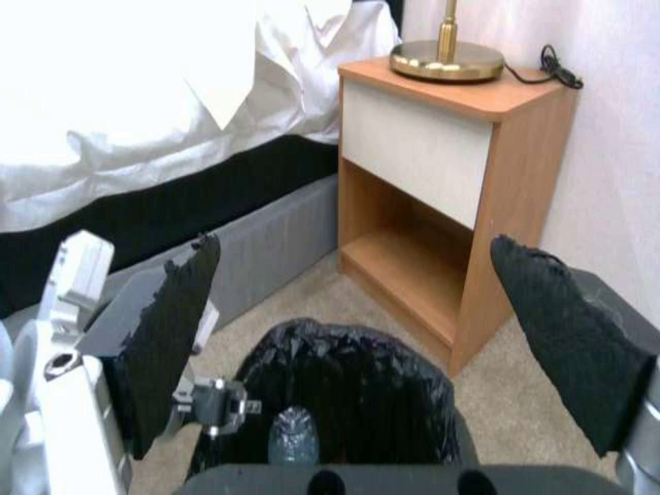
Question: Do you know how wide the wooden nightstand is?
[a] 19.4 inches [b] 11.8 inches [c] 52.8 inches [d] 32.0 inches
Answer: a

Question: Measure the wooden nightstand at column 450, row 167 to the trash bin at column 379, row 401, straight line.
[a] 54.0 inches [b] 21.8 inches [c] 34.3 inches [d] 13.8 inches
Answer: d

Question: Depth-wise, the trash bin or the wooden nightstand: which comes first?
[a] the wooden nightstand [b] the trash bin
Answer: b

